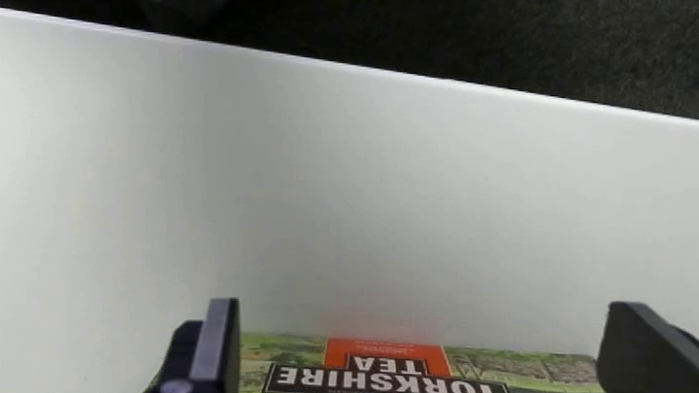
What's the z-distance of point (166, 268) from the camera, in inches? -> Depth: 17 inches.
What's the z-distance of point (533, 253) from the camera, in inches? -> Depth: 17 inches.
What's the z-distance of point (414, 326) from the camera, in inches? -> Depth: 17 inches.
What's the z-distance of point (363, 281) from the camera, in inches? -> Depth: 17 inches.
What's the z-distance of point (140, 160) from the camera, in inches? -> Depth: 16 inches.
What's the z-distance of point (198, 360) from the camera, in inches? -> Depth: 5 inches.
